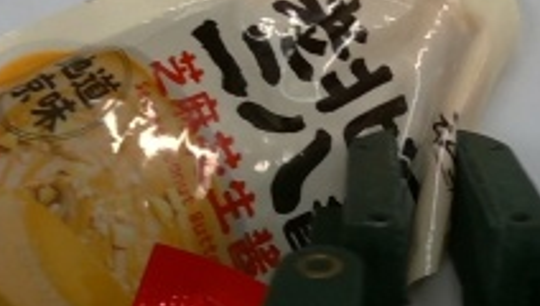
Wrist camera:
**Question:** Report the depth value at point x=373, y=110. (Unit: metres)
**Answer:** 0.104 m.

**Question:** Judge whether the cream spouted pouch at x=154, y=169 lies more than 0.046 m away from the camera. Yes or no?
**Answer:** Yes.

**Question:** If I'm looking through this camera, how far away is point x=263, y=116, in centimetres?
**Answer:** 10.7 cm.

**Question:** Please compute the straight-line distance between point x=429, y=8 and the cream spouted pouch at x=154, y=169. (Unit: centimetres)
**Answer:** 6.4 cm.

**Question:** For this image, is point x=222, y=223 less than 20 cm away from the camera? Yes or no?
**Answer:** Yes.

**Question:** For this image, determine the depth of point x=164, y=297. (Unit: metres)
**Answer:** 0.090 m.

